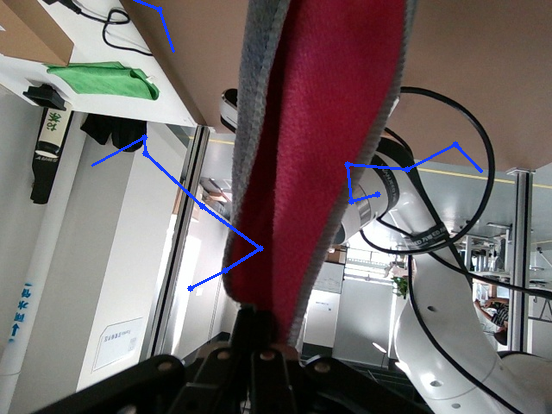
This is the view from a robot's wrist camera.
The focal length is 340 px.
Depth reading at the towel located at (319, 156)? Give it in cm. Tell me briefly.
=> That's 15 cm.
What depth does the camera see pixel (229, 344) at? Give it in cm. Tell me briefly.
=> Roughly 13 cm.
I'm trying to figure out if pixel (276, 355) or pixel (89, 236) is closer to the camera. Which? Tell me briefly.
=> That would be pixel (276, 355).
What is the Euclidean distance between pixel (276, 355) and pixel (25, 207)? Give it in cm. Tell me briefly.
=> It comes to 285 cm.
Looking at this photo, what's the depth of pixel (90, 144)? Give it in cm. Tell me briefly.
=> That's 246 cm.
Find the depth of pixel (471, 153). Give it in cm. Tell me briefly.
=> About 107 cm from the camera.
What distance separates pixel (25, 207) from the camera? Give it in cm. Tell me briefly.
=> It's roughly 233 cm from the lens.
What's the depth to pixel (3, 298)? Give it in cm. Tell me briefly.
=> Looks like 221 cm.
